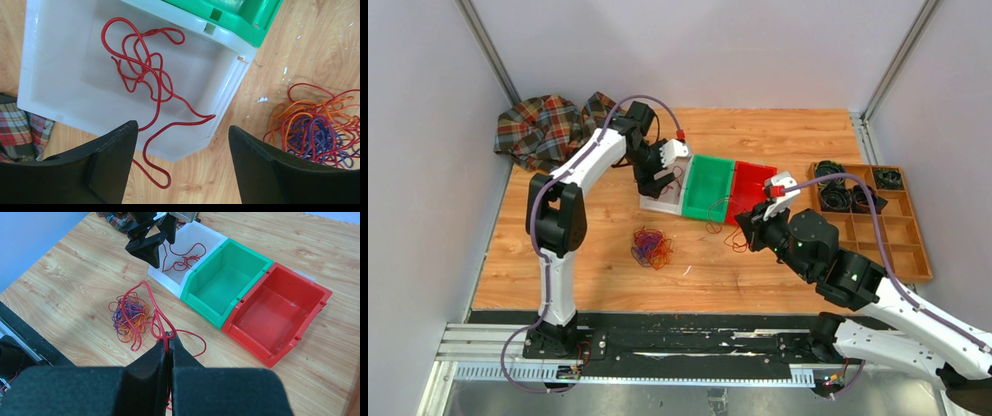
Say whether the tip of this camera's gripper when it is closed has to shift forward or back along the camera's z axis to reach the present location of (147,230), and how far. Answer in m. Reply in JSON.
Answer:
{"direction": "forward", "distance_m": 0.187}

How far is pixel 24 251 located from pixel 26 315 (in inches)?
9.70

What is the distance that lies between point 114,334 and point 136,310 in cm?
9.0

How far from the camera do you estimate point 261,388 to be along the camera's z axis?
0.031 m

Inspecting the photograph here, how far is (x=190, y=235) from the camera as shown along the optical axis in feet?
1.637

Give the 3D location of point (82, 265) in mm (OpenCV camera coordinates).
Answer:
(-307, -150, 581)

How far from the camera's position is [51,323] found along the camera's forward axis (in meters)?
0.501

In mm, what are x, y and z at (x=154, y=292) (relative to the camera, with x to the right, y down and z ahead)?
(-65, -55, 495)

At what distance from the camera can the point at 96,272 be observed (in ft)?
1.839

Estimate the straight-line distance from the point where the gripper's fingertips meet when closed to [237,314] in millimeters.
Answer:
247

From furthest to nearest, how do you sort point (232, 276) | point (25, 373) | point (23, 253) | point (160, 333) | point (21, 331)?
point (23, 253), point (21, 331), point (232, 276), point (160, 333), point (25, 373)

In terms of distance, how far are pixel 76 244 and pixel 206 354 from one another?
0.581m

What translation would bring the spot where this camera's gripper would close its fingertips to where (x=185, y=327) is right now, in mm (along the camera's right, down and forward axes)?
(23, 16, 287)

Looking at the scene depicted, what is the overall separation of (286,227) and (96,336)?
0.612 metres

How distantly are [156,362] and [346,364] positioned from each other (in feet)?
1.438

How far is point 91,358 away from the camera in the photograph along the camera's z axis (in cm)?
43.7

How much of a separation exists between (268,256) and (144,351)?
40.7cm

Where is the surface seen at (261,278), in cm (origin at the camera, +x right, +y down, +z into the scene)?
(17.0, -7.1, 37.5)

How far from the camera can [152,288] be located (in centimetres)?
50.2

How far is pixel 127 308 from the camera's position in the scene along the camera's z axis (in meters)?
0.431

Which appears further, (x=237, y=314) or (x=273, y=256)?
(x=273, y=256)

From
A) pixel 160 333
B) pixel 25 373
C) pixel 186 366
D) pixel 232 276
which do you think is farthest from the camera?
pixel 232 276

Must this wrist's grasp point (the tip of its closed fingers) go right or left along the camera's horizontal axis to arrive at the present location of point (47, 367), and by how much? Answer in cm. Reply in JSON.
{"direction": "left", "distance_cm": 1.8}

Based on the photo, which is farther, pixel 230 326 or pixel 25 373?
pixel 230 326

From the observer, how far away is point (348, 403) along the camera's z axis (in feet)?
1.065

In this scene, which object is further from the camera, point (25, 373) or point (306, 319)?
point (306, 319)

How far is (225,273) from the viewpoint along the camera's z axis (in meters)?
0.484
